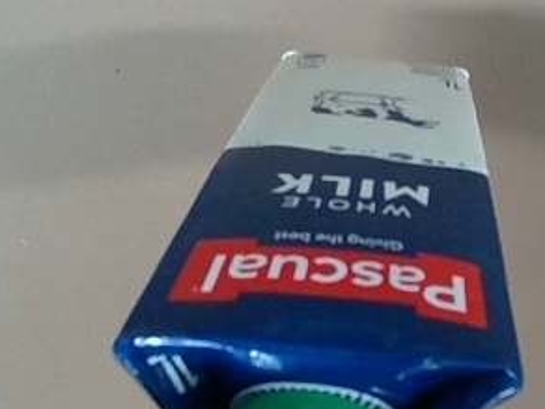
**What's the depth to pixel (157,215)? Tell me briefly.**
That's 527 mm.

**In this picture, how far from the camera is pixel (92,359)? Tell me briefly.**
598 mm from the camera.

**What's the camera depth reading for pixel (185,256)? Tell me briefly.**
Its depth is about 143 mm.

